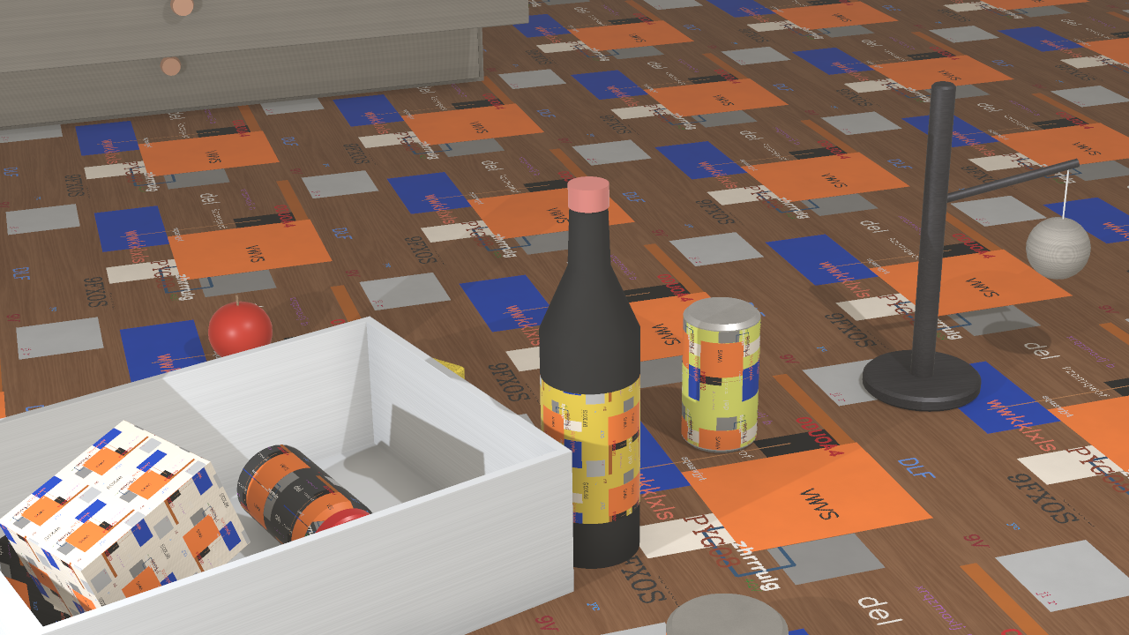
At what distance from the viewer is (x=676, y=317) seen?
1791mm

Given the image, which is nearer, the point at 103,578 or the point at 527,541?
the point at 103,578

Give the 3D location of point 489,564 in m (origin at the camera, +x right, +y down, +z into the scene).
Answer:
(-0.054, 0.178, 1.273)

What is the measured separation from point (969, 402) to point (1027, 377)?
8.2 cm

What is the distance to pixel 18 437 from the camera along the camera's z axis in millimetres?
1348

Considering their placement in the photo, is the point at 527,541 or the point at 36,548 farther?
the point at 527,541

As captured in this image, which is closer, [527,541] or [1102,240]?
[527,541]

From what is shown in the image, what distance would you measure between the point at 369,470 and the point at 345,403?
6.2 centimetres

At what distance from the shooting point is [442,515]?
1233 millimetres

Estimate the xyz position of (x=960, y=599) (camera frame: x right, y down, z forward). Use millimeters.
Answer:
(295, 210, 1316)

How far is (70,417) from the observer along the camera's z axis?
1.368 m

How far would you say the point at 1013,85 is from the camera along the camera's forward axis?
2.515 m

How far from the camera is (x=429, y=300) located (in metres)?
1.841

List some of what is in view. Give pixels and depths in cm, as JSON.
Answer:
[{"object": "ball", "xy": [1057, 248], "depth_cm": 157.6}, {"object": "can", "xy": [720, 374], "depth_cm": 149.3}]

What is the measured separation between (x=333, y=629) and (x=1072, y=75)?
5.610 feet

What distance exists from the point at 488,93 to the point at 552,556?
1.305m

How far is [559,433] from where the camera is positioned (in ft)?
4.338

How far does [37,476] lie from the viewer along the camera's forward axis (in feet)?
4.492
